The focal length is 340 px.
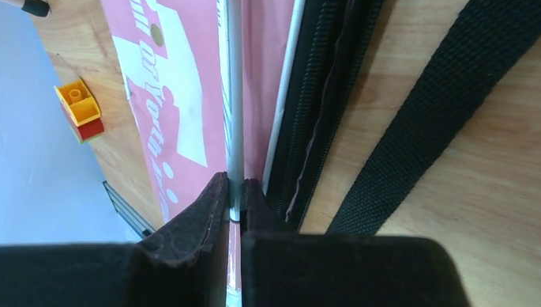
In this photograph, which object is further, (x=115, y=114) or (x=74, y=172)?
(x=74, y=172)

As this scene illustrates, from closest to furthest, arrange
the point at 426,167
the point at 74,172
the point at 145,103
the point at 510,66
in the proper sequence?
the point at 510,66 < the point at 426,167 < the point at 145,103 < the point at 74,172

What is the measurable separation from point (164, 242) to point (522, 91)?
3.61 inches

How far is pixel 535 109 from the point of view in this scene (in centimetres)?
8.4

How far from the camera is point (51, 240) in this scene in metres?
0.647

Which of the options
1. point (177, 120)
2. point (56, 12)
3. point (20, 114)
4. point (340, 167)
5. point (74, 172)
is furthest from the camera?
point (74, 172)

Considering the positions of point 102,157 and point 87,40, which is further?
point 102,157

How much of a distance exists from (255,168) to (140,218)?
0.464m

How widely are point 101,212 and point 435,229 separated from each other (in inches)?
28.10

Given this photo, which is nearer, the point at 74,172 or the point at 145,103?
the point at 145,103

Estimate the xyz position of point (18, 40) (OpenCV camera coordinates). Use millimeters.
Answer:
(-409, -182, 515)

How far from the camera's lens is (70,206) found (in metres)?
0.651

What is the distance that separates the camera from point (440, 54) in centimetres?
9.3

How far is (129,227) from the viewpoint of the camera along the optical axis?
0.692m

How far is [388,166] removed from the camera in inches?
4.85

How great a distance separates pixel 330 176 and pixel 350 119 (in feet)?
0.106

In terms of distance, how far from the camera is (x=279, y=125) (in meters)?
0.131

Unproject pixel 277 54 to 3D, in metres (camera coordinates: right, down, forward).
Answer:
(0.002, -0.036, 0.121)

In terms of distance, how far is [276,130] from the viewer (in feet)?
0.440

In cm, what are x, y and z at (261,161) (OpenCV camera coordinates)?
(-0.4, 0.3, 15.1)

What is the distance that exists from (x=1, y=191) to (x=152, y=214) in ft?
1.042

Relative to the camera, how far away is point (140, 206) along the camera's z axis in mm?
511
